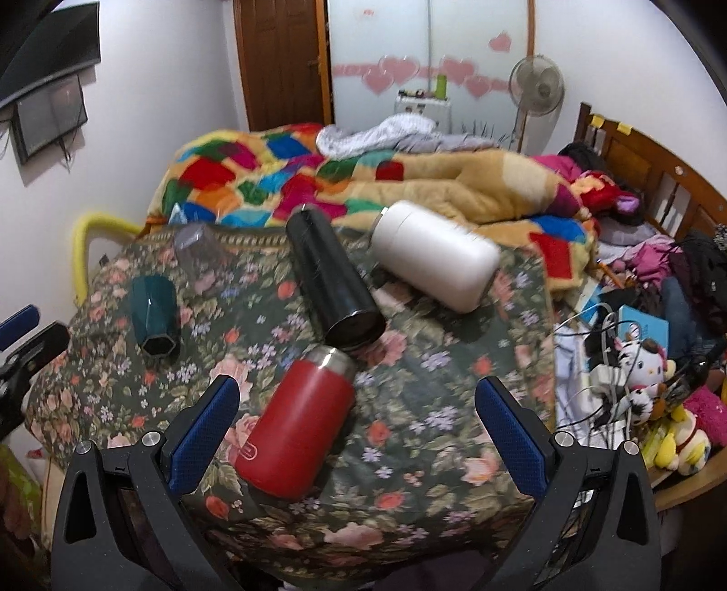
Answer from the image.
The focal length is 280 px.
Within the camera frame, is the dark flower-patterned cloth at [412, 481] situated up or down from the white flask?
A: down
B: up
A
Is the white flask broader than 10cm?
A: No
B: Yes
A
